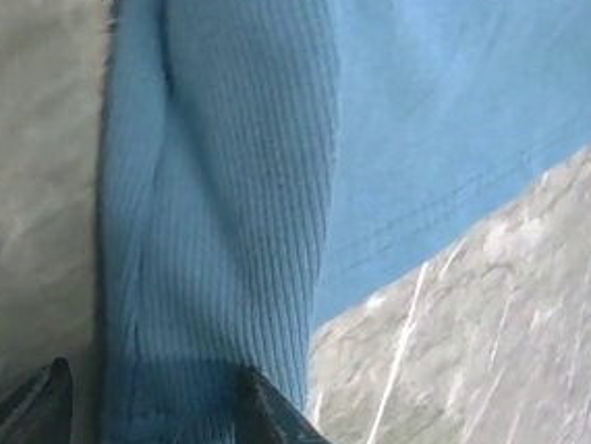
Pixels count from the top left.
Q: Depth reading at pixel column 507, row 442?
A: The depth is 13.9 in.
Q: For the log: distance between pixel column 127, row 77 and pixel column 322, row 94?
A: Close to 1.4 in.
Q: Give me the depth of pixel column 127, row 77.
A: I'd estimate 5.7 in.
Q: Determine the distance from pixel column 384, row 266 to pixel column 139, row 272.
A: approx 3.7 in
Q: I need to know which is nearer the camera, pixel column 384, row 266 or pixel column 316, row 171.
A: Should be pixel column 316, row 171.
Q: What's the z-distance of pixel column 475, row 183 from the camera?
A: Maybe 10.0 in.
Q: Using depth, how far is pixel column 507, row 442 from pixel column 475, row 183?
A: About 5.9 in.
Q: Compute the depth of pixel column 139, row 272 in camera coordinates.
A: It's about 5.9 in away.
